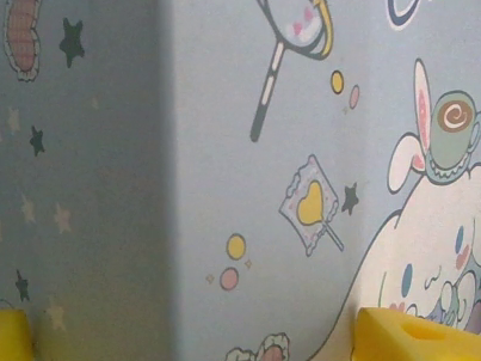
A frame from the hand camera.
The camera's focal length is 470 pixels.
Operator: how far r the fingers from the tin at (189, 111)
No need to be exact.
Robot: 6 centimeters
